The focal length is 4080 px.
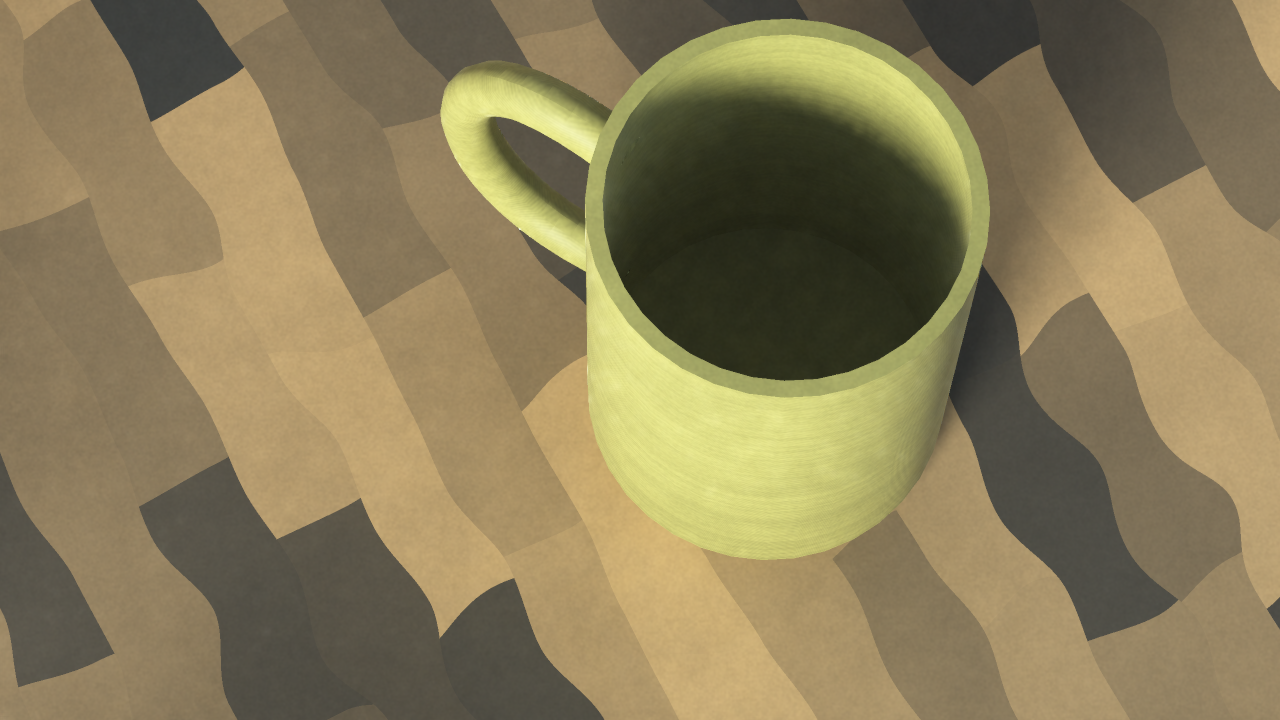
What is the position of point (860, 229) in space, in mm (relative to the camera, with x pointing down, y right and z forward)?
(-25, 42, 780)

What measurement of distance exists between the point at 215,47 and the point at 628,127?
0.449 feet

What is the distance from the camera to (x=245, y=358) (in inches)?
31.10

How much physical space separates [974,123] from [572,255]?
0.09 metres

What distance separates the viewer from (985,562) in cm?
77.8

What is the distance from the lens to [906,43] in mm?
812

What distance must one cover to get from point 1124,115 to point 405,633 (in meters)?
0.18

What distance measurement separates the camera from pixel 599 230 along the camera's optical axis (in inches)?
27.28

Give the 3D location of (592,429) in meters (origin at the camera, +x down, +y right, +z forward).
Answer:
(0.013, -0.009, 0.786)

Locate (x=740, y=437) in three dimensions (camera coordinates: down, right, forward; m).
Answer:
(0.013, 0.017, 0.707)

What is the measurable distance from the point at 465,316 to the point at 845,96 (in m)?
0.10

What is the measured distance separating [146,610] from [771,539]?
11.9cm

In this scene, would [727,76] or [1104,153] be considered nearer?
[727,76]

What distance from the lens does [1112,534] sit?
2.559 feet

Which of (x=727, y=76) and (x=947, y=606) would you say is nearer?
(x=727, y=76)

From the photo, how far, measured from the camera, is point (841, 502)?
750 millimetres

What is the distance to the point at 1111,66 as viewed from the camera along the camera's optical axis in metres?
0.81

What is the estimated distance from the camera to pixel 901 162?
0.74 meters

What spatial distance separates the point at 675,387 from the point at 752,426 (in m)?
0.01

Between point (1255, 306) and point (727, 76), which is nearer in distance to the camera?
point (727, 76)

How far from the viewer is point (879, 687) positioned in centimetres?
77.0
